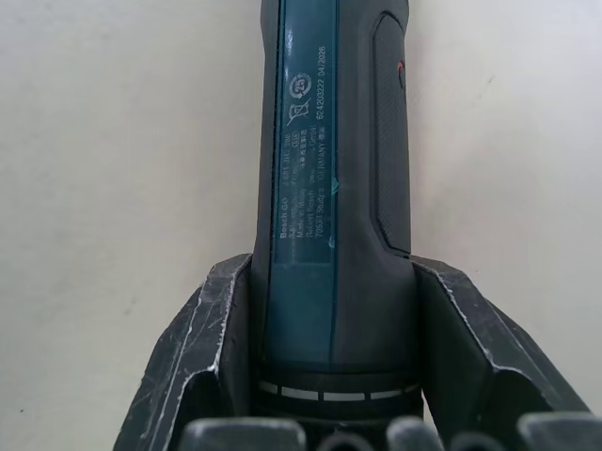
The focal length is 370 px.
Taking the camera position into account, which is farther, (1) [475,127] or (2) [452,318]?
(1) [475,127]

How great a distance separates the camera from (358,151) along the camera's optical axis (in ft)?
0.248

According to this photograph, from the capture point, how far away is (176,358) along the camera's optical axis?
2.37 inches

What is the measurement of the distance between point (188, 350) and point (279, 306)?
0.065 feet

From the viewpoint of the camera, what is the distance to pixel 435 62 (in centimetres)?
11.0

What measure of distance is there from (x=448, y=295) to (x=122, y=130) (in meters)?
0.101

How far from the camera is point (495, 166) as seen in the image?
0.344 feet

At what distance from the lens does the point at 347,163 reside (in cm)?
7.5

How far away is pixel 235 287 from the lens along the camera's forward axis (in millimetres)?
75

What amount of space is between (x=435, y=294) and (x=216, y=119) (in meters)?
0.077

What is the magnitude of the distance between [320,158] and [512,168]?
0.206 ft

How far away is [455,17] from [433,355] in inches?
3.90

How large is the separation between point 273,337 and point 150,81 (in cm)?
8.7

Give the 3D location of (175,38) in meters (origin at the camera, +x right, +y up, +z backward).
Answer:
(-0.040, 0.058, -0.115)

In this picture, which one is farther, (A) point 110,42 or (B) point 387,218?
(A) point 110,42

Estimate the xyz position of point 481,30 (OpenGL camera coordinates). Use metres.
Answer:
(0.054, 0.058, -0.111)

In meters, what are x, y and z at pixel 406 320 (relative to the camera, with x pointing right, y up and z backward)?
(0.021, -0.020, -0.075)

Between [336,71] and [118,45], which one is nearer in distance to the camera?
[336,71]

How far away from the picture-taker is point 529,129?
0.349ft

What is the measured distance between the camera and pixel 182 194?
106 millimetres

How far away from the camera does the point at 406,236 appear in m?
0.081
